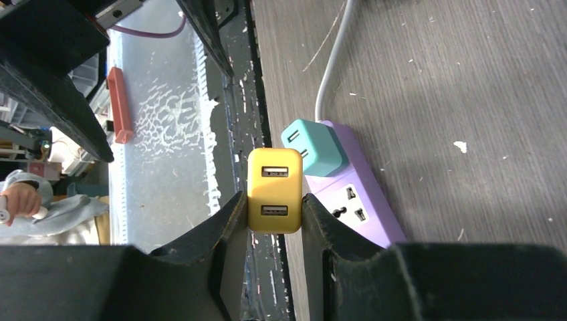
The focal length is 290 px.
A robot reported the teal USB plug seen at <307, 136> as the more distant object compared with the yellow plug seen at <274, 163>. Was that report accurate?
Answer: yes
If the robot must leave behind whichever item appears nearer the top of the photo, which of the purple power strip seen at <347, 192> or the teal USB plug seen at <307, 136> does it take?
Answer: the purple power strip
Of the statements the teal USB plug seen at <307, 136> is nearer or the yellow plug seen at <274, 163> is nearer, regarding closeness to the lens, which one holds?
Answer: the yellow plug is nearer
